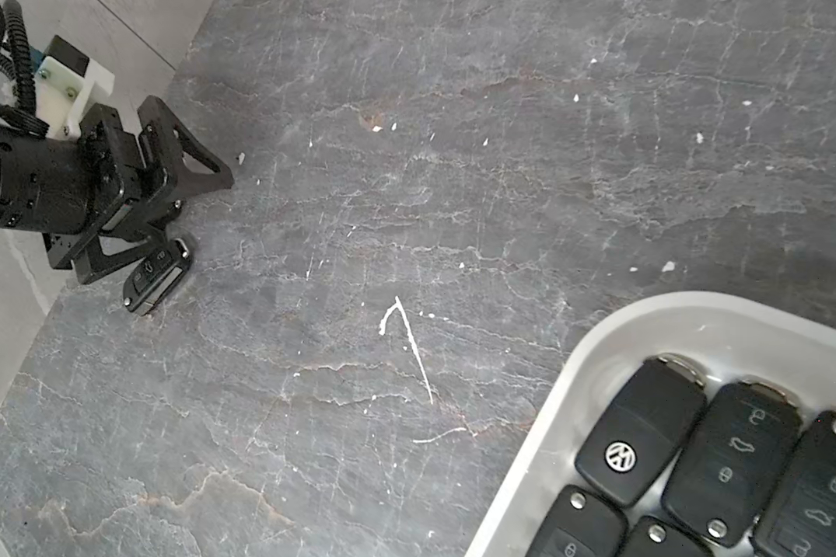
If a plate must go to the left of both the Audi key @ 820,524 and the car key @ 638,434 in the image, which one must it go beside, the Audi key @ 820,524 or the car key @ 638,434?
the car key
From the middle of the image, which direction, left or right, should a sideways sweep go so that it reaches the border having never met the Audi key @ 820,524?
left
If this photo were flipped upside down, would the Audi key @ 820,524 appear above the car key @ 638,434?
yes
